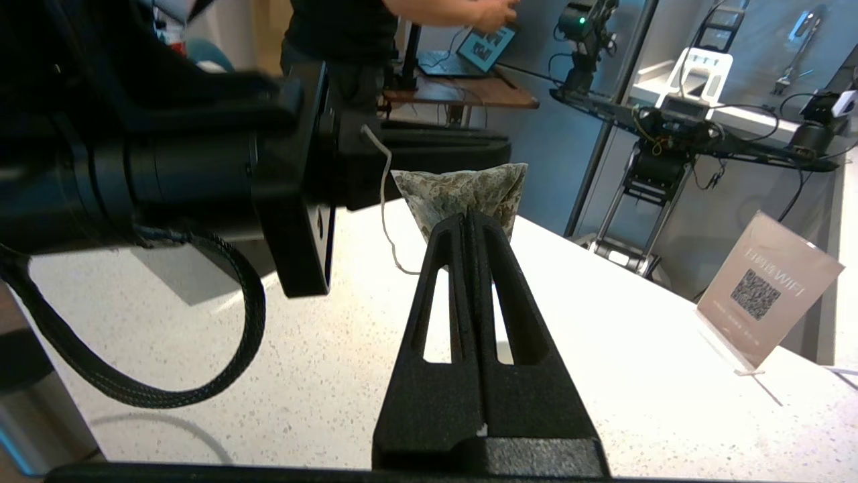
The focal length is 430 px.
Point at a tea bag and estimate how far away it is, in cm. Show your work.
Position in the image: (462, 194)
Edges: (407, 206), (520, 199)
Apparent size = √((520 − 407)² + (206 − 199)²) = 113 px
Real size ≈ 3.7 cm
Depth = focal length × real size / apparent size = 430 × 3.7 / 113 = 14.1 cm
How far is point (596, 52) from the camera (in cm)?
136.5
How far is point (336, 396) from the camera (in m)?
0.413
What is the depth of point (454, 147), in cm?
19.2
